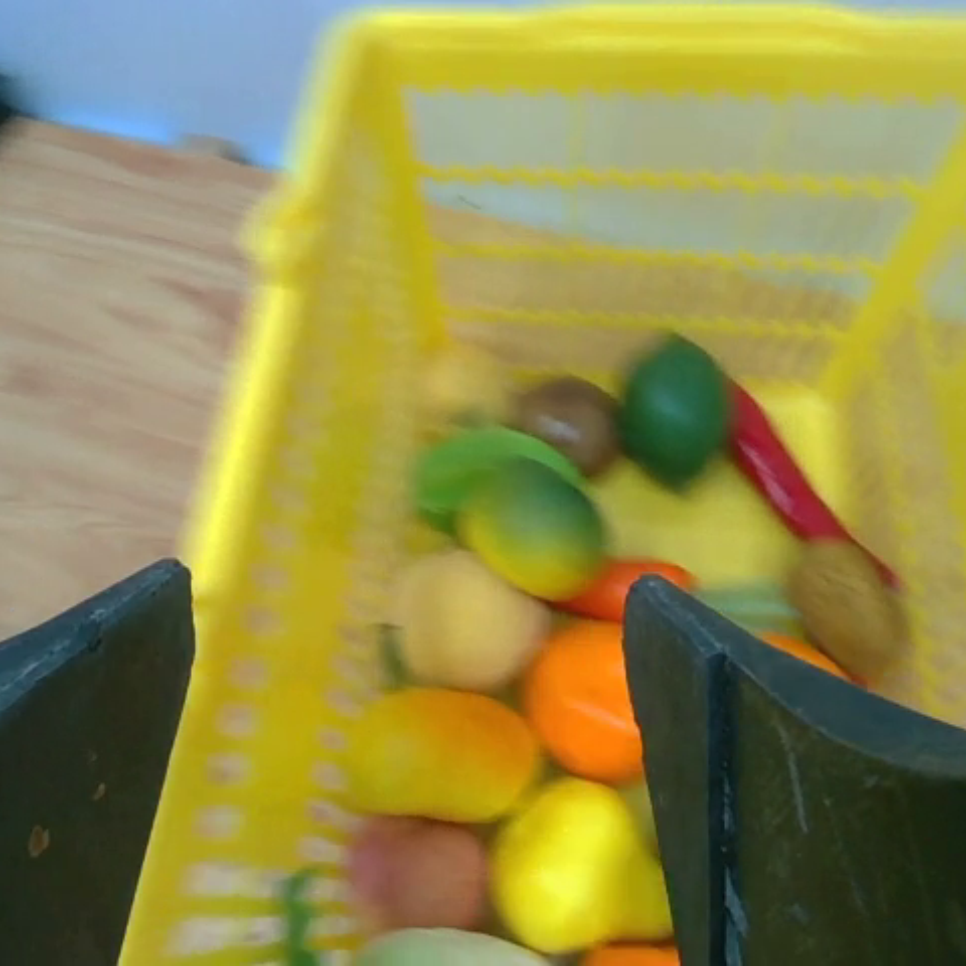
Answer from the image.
Prompt: My fingers vs the carrot at 600,602: how far apart, left to right in inches?
Response: Close to 3.5 inches to the right.

Prompt: My fingers vs the basket at 820,186: how far apart, left to right in inches?
Response: Looks like 7.3 inches to the right.

Prompt: Going 3 inches along the direction the fingers point: short of the carrot at 600,602 still? Answer yes or no.
Response: yes

Prompt: Along the approach axis only, how far from the fingertips to the basket at 820,186 in inches?
Response: 11.4 inches from the fingertips.

